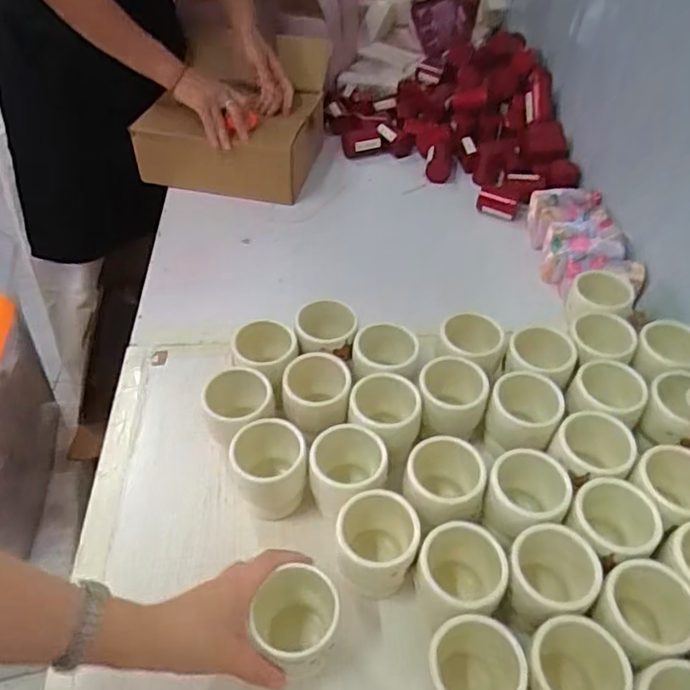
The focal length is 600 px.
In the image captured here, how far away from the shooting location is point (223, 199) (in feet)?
3.327

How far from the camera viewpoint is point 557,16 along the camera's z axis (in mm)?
1110

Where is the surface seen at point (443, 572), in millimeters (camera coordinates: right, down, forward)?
(94, 216, 573)

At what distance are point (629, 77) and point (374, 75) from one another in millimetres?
563

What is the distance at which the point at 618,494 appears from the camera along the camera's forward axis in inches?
23.66

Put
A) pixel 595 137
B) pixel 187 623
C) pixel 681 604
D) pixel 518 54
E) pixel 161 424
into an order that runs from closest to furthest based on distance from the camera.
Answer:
pixel 187 623 < pixel 681 604 < pixel 161 424 < pixel 595 137 < pixel 518 54

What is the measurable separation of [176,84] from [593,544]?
2.773ft

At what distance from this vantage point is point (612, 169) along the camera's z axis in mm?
908

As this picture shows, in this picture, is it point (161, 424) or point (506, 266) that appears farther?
point (506, 266)

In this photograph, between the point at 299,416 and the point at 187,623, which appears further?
the point at 299,416

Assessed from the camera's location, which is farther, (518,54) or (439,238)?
(518,54)

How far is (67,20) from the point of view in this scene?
35.72 inches

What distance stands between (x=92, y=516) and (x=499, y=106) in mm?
924

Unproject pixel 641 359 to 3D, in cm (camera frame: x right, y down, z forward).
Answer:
(33.0, 1.6, 66.9)

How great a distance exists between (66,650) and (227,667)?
11.9 centimetres

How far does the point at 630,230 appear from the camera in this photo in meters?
0.847

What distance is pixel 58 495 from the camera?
1.120 meters

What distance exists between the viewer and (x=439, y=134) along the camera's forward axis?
105.5 cm

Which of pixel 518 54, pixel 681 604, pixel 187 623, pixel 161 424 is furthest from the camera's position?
pixel 518 54

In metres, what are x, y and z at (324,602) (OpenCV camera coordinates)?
(-0.018, 0.234, 0.548)

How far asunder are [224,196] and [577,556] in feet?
2.513

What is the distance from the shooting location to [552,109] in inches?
42.52

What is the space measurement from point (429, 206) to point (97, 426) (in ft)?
2.384
